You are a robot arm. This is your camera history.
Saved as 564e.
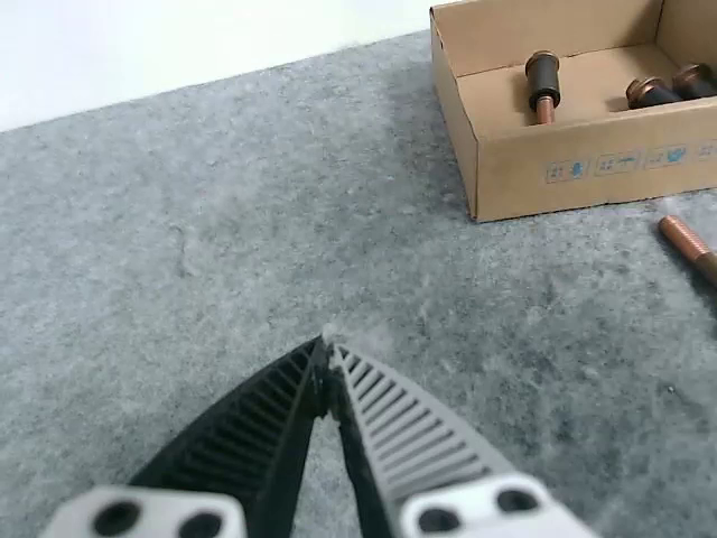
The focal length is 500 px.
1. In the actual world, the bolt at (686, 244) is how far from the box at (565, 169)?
Approximately 60 millimeters.
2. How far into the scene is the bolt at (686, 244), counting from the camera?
Somewhere near 222 millimeters.
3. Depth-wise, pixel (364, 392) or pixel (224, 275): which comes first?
Closer: pixel (364, 392)
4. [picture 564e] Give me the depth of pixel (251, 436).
Its depth is about 93 millimeters.
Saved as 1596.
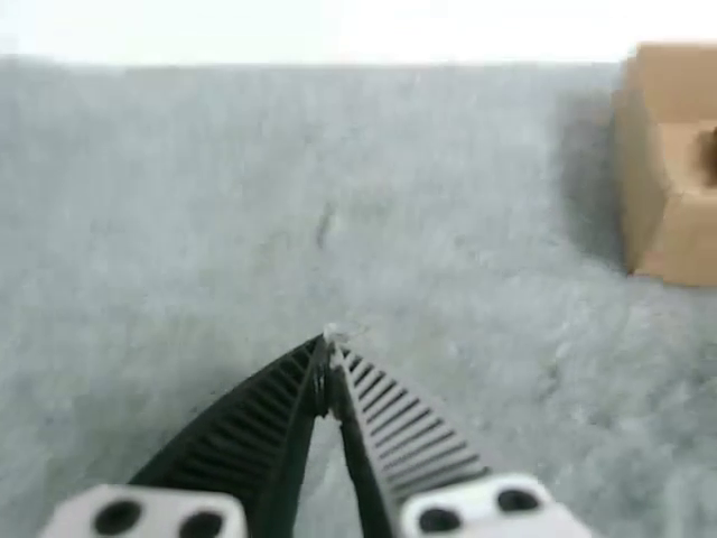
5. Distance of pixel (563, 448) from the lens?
Depth: 193 millimeters.
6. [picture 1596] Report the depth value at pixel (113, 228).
The camera is 302 millimeters from pixel (113, 228).
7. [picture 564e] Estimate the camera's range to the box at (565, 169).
The camera is 235 millimeters from the box at (565, 169).
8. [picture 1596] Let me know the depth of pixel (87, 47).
I'd say 457 millimeters.
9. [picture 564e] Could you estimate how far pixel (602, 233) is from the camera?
Roughly 243 millimeters.
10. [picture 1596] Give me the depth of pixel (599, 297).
239 millimeters, roughly.
